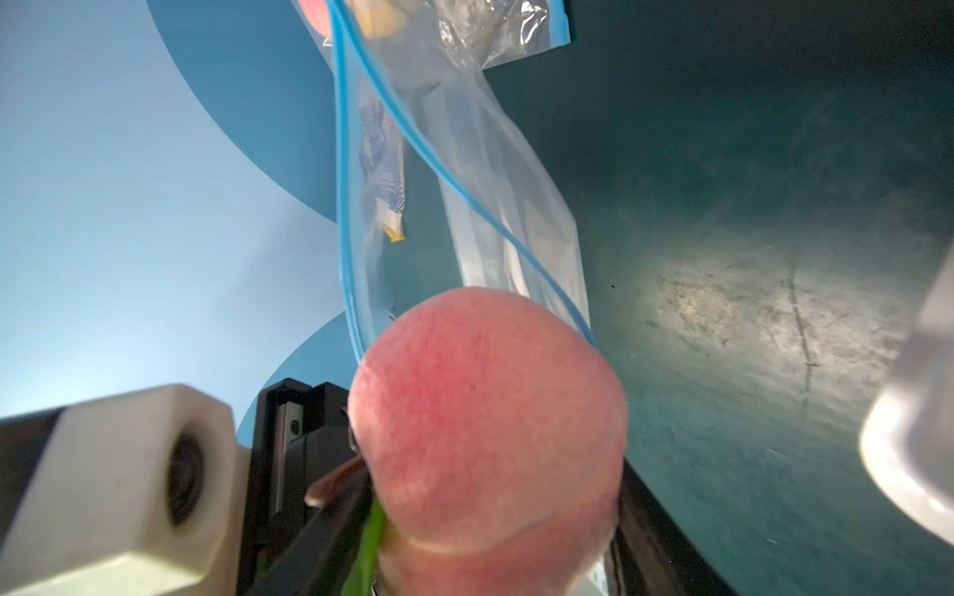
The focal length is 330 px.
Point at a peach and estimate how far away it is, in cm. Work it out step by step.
Position in the image: (488, 402)
Edges: (358, 443), (625, 439)
Size in the image = sqrt((625 - 358)^2 + (443 - 439)^2) = 267 px
Real size: about 6.0 cm
Depth = focal length * real size / size in the image = 330 * 6.0 / 267 = 7.4 cm
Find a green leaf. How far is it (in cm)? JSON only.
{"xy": [356, 576], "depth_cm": 7.0}
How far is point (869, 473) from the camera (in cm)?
14.8
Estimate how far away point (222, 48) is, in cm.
47.4
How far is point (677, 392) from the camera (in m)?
0.211
